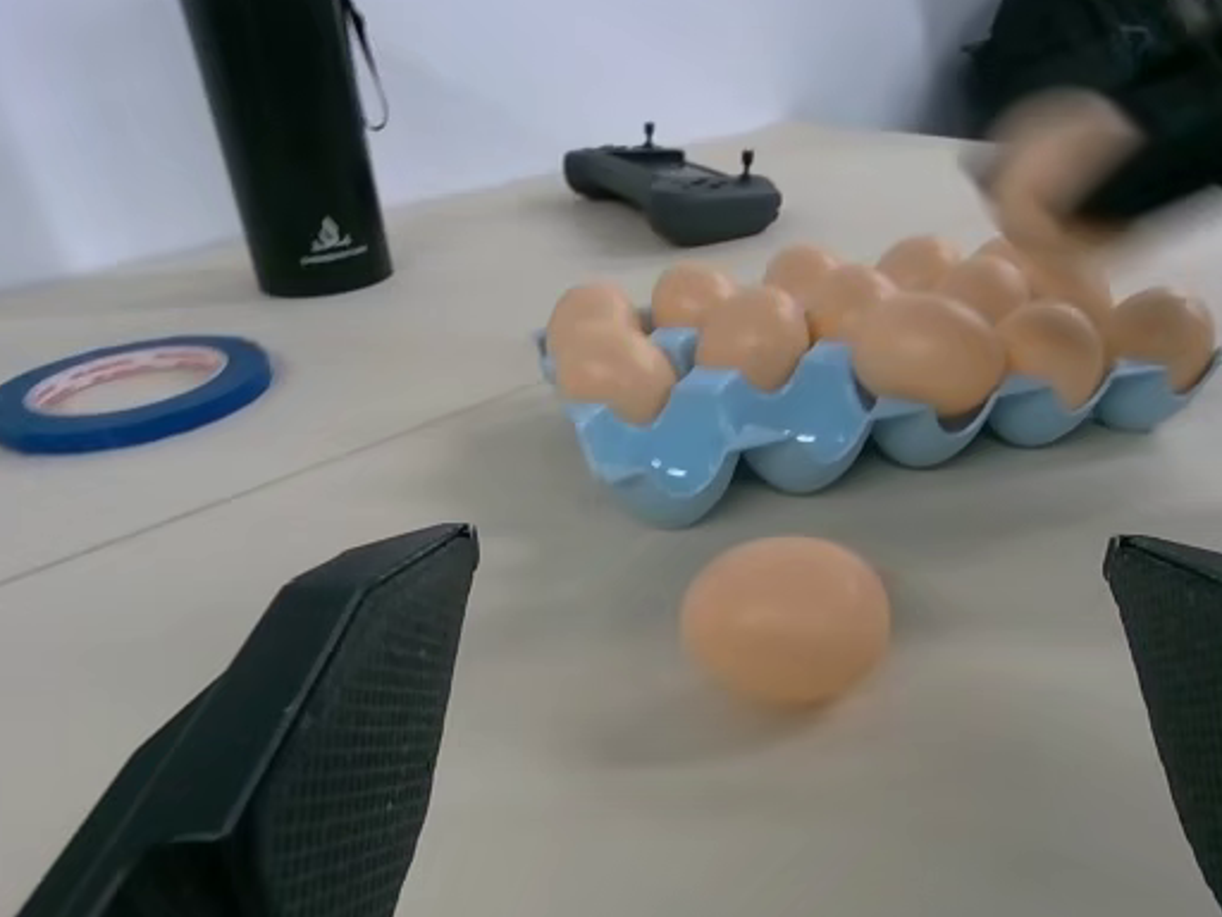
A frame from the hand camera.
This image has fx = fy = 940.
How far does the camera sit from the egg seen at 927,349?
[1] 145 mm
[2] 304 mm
2
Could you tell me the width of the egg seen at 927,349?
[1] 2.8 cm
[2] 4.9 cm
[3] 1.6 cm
2
